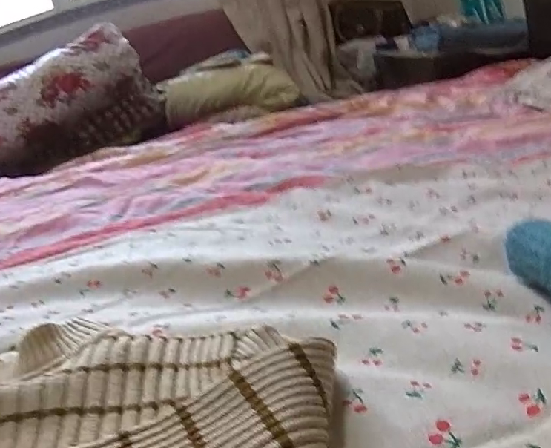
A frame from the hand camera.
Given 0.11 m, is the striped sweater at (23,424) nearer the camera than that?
no
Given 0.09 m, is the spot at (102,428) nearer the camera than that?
no
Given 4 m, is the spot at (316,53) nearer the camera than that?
yes
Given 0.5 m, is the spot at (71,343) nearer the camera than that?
yes
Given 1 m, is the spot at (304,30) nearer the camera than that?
no
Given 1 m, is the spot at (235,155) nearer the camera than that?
yes
